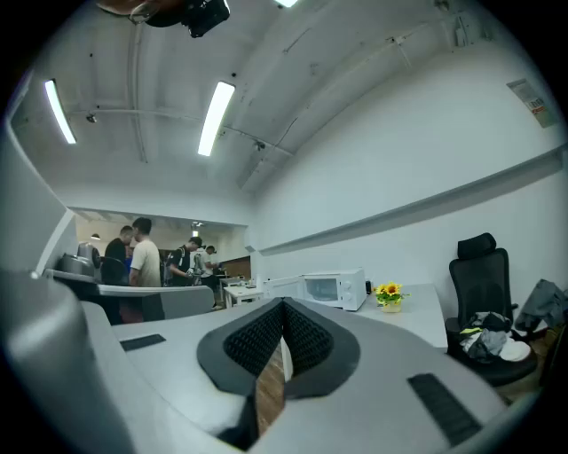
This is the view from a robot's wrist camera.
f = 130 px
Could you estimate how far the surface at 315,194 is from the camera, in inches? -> 73.5 in.
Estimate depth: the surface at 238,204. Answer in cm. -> 325.7 cm.
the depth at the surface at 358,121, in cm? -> 131.7 cm.
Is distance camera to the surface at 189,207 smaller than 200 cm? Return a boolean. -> False
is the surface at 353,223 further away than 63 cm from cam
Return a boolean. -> True
